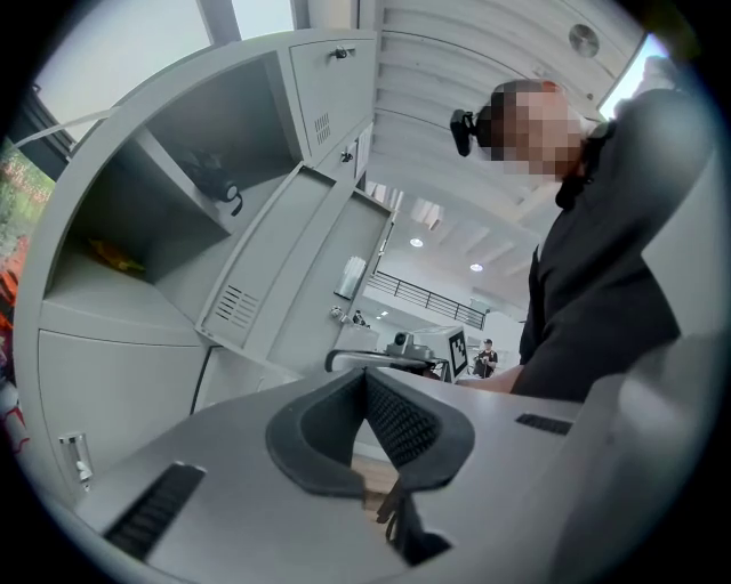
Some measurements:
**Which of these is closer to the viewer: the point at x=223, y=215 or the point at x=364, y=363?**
the point at x=364, y=363

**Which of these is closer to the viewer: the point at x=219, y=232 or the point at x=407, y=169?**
the point at x=219, y=232

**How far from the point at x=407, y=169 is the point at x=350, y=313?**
about 203.2 centimeters

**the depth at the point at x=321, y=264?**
about 33.6 centimeters

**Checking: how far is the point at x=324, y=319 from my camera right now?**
about 31.8 centimeters

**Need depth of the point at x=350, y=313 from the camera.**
about 33.2 centimeters

